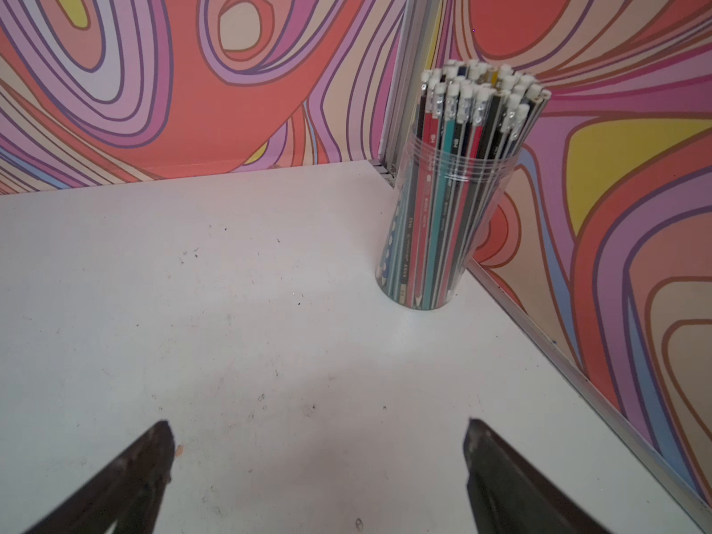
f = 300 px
Let me know how far beyond the spot at pixel 206,465 the spot at pixel 292,28 sits along the viewing direction. Answer in a sentence.
Answer:
From the viewpoint, the spot at pixel 292,28 is farther than the spot at pixel 206,465 by approximately 232 mm.
For this image, is the spot at pixel 570,453 less than 170 mm away from the camera? (Y/N)
Answer:
N
depth from camera for the spot at pixel 168,503
Answer in a sentence.
Answer:
The spot at pixel 168,503 appears at a camera distance of 174 mm.
